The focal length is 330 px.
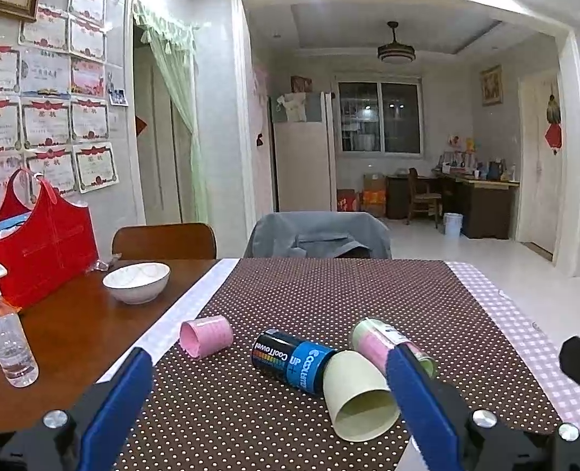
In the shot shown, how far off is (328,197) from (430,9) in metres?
2.735

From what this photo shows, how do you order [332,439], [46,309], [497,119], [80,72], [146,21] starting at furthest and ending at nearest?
[497,119] → [146,21] → [80,72] → [46,309] → [332,439]

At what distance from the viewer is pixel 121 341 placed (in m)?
0.541

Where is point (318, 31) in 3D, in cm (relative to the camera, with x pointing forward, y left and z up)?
(393.0, -43.3, 279.2)

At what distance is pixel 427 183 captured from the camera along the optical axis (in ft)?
15.549

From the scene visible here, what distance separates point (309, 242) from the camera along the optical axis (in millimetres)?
1194

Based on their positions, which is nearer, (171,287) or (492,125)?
(171,287)

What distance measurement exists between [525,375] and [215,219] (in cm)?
250.0

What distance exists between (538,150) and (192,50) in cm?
402.6

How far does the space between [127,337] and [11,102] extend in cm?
92.9

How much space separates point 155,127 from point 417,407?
2733 mm

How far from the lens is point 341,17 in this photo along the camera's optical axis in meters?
3.492

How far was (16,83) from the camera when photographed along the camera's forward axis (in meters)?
0.768

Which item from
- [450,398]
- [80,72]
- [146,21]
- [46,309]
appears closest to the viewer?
[450,398]

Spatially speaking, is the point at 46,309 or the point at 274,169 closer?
the point at 46,309

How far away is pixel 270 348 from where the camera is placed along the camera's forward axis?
0.428 meters

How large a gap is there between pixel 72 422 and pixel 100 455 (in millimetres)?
11

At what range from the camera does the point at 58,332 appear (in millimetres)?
559

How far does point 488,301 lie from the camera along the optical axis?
0.637 metres

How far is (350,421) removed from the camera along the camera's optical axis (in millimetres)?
344

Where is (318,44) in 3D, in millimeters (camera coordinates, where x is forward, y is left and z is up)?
(4460, -467, 2897)

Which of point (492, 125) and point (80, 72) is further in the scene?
point (492, 125)

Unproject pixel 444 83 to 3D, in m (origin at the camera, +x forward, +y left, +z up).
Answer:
(4.694, -2.572, 2.539)
